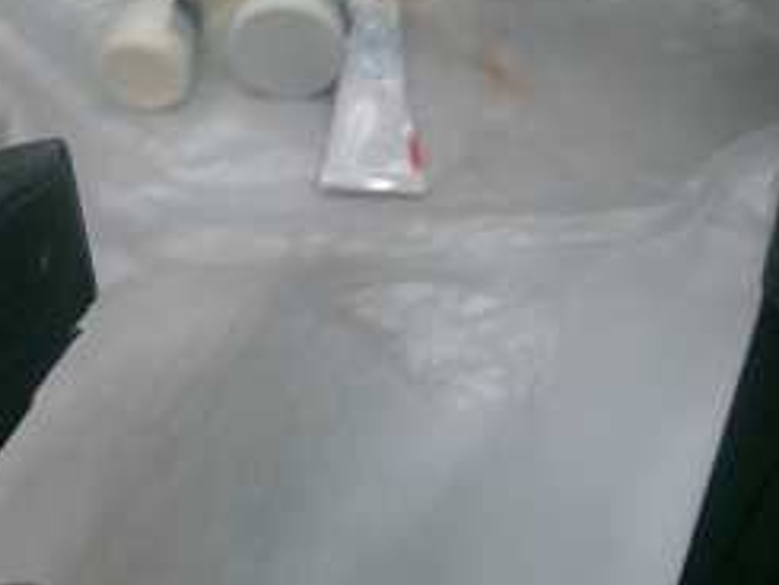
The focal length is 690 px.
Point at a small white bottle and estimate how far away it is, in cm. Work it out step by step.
Location: (147, 55)
Edges: (116, 19), (199, 40)
Size in pixels = √((199 − 116)² + (40 − 19)²) = 86 px
True size ≈ 3.0 cm
Depth = focal length × true size / size in pixels = 690 × 3.0 / 86 = 24.1 cm
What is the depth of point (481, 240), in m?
0.223
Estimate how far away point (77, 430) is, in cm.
17.1
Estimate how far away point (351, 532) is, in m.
0.161
